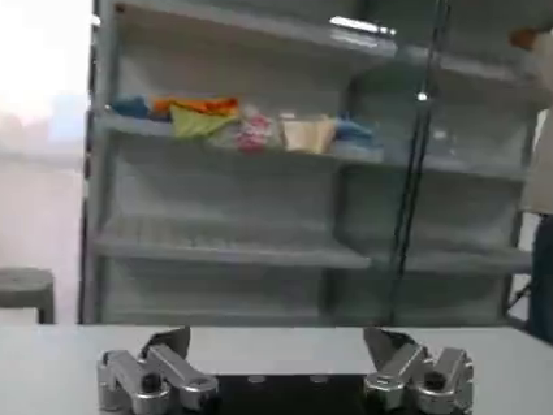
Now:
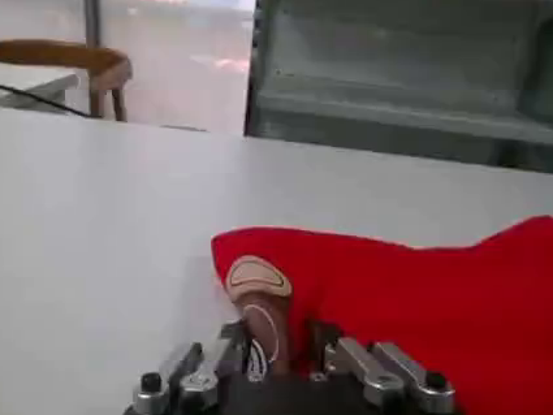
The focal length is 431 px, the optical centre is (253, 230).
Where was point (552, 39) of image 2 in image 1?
[348, 181]
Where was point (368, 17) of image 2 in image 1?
[201, 165]
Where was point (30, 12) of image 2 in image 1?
out of view
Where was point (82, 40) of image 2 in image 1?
out of view
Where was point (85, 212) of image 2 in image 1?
out of view
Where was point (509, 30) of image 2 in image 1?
[316, 174]
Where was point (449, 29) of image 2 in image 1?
[270, 173]
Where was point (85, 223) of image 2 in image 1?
out of view
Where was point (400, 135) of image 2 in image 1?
[241, 264]
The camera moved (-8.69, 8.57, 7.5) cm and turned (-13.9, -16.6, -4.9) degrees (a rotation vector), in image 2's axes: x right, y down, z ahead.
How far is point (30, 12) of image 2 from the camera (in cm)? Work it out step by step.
Same point in image 1: out of view, so can't triangulate
Depth by eye ≈ 174.6 cm
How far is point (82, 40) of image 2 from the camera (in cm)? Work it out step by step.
Same point in image 1: out of view, so can't triangulate
Depth by eye ≈ 177.5 cm
